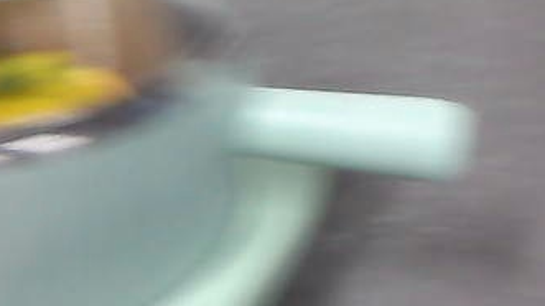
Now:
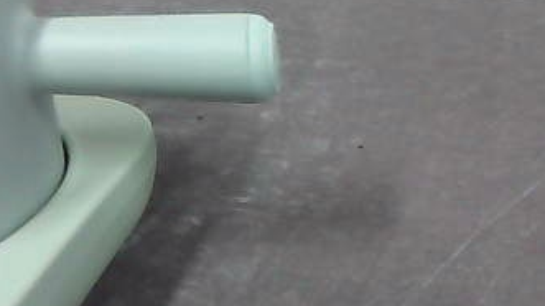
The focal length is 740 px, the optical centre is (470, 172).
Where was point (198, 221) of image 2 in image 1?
[354, 240]
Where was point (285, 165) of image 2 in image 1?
[434, 184]
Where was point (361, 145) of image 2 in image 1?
[506, 169]
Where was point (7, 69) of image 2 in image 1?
[226, 142]
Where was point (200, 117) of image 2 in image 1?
hidden
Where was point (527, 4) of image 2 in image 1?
out of view
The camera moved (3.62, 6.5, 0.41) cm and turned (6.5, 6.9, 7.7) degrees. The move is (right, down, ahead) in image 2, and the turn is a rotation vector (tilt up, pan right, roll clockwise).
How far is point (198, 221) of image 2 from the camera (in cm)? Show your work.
In image 1: (354, 240)
Lens distortion: small
Corrected for the turn = (354, 240) rotated by (-6.5, -6.9, -7.7) degrees = (274, 351)
Disparity in y = 351 - 221 = 130 px
Pixels from centre = 351 - 172 = 179 px
Depth = (focal length · move down - pixels from centre · move ahead) / disparity = (740 · 6.5 - 179 · 0.41) / 130 = (4810 - 73.39) / 130 = 4736.61 / 130 = 36.4 cm
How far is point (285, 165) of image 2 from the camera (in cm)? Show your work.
In image 1: (434, 184)
Lens distortion: small
Corrected for the turn = (434, 184) rotated by (-6.5, -6.9, -7.7) degrees = (351, 280)
Disparity in y = 280 - 165 = 115 px
Pixels from centre = 280 - 172 = 108 px
Depth = (focal length · move down - pixels from centre · move ahead) / disparity = (740 · 6.5 - 108 · 0.41) / 115 = (4810 - 44.28) / 115 = 4765.72 / 115 = 41.4 cm
